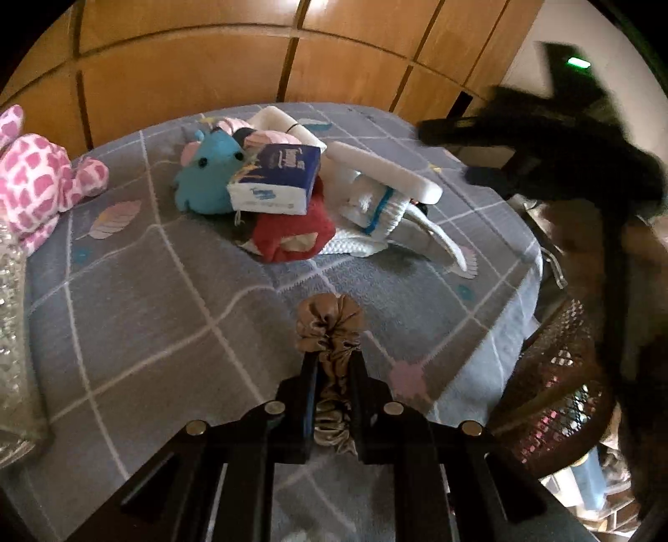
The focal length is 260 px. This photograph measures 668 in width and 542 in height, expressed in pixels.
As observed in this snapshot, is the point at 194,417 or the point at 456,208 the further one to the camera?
the point at 456,208

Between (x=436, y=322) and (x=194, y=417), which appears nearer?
(x=194, y=417)

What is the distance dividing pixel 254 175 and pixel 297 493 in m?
0.195

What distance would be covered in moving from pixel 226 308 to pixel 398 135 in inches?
18.63

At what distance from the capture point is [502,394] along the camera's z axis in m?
0.184

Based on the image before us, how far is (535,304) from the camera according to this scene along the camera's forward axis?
0.938ft

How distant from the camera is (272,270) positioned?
0.187 metres

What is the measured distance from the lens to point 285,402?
0.258 ft

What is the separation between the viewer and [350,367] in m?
0.102

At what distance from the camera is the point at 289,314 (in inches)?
6.76

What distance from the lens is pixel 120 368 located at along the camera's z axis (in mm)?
115

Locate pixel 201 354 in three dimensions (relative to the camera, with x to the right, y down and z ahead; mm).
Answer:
(-80, 39, 139)

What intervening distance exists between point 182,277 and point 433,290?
0.688ft

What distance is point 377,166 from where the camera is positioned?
0.181 meters

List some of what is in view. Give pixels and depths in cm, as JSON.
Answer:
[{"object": "brown scrunchie", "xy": [329, 325], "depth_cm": 11.8}, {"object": "worktop", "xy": [138, 317], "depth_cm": 13.7}]

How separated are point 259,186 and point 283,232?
0.038m

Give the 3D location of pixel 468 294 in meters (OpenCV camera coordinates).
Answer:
(0.139, 0.003, 0.235)
